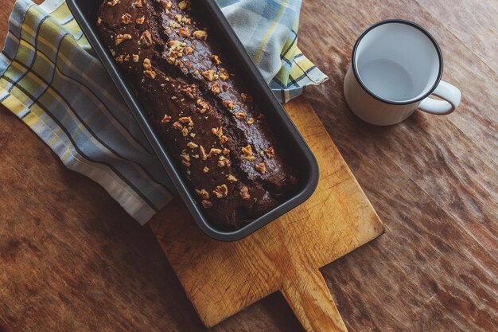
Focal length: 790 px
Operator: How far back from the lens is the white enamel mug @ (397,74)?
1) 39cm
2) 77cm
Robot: 2)
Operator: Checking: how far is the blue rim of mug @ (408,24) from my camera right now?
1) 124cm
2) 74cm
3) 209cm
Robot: 2)
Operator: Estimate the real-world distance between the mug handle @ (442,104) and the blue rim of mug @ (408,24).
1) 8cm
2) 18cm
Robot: 1)
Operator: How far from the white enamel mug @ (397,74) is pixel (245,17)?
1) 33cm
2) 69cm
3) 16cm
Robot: 3)
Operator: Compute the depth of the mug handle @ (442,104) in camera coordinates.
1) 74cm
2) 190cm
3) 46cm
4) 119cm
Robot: 1)
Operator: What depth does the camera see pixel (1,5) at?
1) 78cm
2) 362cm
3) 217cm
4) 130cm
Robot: 1)
